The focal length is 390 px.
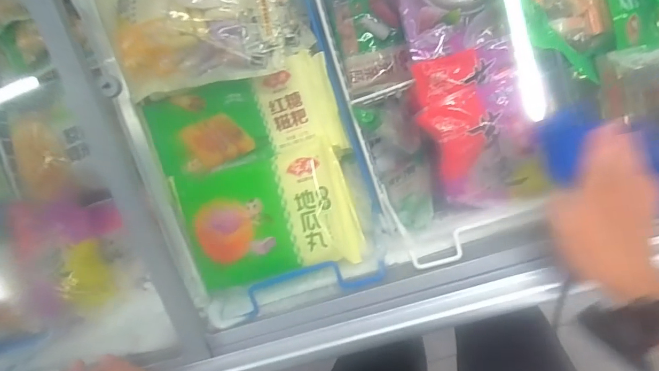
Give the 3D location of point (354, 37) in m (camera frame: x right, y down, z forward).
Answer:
(0.045, -0.261, 0.683)

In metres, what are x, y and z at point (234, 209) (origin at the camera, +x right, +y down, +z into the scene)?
(-0.128, 0.032, 0.526)

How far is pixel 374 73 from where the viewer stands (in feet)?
2.194

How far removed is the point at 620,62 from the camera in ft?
1.670

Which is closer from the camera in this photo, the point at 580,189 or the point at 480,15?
the point at 580,189

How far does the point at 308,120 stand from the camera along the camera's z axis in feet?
1.868

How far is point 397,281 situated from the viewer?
1.632 ft

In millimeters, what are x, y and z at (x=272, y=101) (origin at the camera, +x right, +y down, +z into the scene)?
(-84, -122, 568)

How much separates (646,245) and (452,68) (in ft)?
1.016

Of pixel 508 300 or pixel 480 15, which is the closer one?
pixel 508 300

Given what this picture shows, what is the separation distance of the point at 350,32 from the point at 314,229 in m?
0.374

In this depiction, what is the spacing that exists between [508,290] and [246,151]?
0.400 m

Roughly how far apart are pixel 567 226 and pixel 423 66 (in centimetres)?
28.0

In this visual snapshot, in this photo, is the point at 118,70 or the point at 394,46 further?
the point at 394,46

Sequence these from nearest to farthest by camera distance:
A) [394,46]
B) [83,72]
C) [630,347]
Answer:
1. [630,347]
2. [83,72]
3. [394,46]

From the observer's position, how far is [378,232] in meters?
0.564

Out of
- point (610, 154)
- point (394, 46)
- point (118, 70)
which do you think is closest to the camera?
point (610, 154)

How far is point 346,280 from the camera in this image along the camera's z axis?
1.675ft

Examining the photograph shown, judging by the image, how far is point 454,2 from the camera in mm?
540

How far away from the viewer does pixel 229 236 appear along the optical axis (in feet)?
1.736

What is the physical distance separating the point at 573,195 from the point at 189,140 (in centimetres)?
50.2

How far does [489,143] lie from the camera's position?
52.2cm

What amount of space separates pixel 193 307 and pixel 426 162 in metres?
0.458
